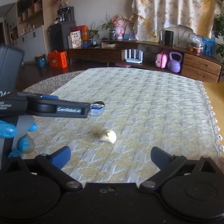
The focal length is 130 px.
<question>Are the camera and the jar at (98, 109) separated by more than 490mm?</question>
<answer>no</answer>
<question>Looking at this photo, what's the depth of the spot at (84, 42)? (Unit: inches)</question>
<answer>81.4in</answer>
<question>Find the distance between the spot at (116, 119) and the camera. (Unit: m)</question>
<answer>0.300m</answer>
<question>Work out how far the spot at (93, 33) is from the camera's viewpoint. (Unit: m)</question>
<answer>1.983m</answer>
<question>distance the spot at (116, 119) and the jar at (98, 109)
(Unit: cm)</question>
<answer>4.8cm</answer>
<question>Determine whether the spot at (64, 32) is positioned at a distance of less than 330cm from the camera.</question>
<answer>yes</answer>
